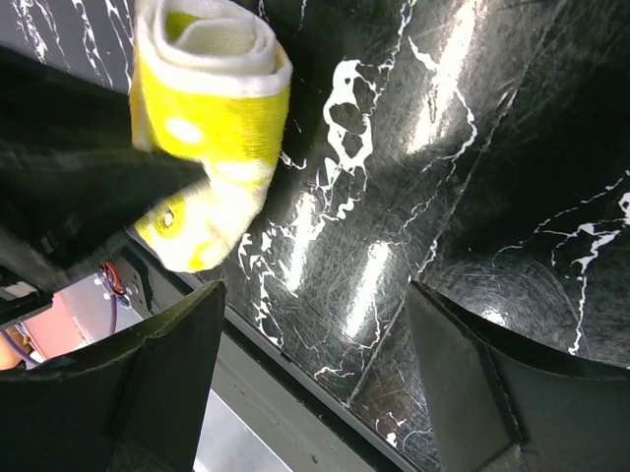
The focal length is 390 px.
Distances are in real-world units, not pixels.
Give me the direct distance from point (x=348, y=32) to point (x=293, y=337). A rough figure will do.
Roughly 19 centimeters in a straight line.
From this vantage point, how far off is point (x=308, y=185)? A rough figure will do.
Point (x=308, y=185) sits about 18 centimeters away.
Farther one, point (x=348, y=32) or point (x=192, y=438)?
Point (x=348, y=32), by depth.
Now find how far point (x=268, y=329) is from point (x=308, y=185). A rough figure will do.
Roughly 13 centimeters in a straight line.
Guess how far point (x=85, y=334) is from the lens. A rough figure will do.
I'd say 85 centimeters.
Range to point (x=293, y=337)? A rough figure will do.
26 centimeters or so.
